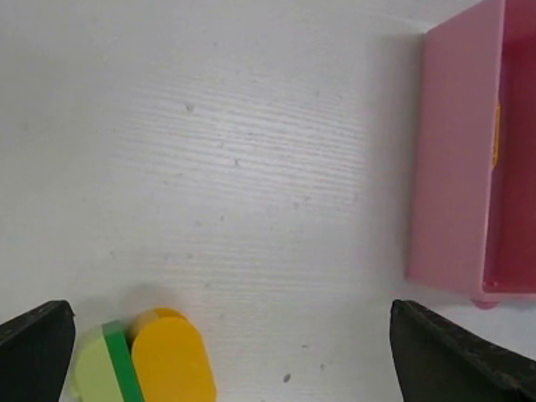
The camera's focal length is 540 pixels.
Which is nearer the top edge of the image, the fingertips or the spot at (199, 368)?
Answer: The fingertips
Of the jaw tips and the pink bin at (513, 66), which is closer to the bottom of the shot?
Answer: The jaw tips
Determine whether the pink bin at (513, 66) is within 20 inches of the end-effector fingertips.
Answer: Yes
